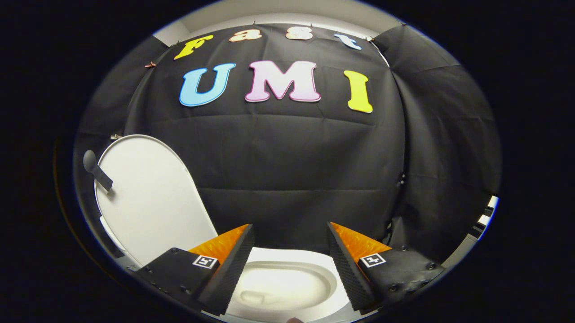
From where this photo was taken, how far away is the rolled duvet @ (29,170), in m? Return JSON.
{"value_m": null}
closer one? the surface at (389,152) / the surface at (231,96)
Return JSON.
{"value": "surface at (231,96)"}
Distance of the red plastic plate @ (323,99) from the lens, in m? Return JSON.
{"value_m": null}
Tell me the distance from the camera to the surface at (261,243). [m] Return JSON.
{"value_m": 0.665}
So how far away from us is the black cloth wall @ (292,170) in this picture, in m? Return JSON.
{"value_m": 0.664}
